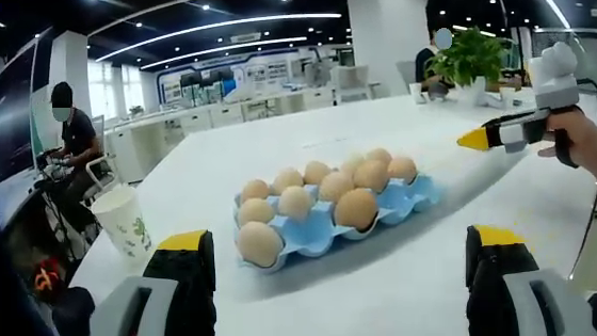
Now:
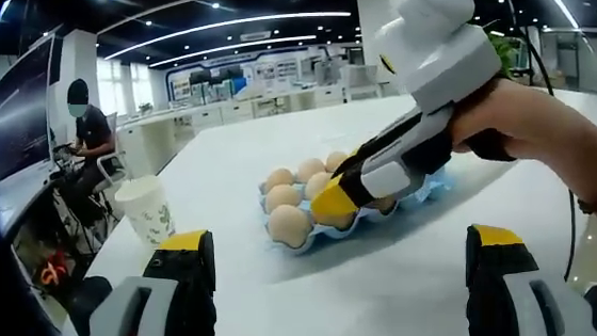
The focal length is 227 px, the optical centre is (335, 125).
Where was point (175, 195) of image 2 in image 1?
[156, 204]
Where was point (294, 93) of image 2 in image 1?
[284, 95]
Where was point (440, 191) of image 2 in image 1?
[425, 205]
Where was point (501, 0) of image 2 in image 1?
[493, 1]
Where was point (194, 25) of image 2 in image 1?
[184, 26]
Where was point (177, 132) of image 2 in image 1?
[168, 135]
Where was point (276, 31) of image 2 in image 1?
[267, 33]
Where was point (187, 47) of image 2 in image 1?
[177, 49]
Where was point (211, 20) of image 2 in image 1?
[201, 22]
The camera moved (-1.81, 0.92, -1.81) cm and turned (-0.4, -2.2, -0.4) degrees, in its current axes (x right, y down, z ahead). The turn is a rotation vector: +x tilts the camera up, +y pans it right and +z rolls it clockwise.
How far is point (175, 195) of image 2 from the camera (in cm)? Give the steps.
Same point in image 1: (156, 204)
Lens distortion: too large to triangulate
Depth ≈ 33.5 cm
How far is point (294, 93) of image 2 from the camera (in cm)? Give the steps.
Same point in image 1: (284, 95)
Lens distortion: small
Corrected for the turn = (284, 95) rotated by (0.4, 2.2, 0.4) degrees = (293, 93)
Parallax in x = 293 - 294 = -1 px, too small to triangulate
Depth ≈ 308.7 cm
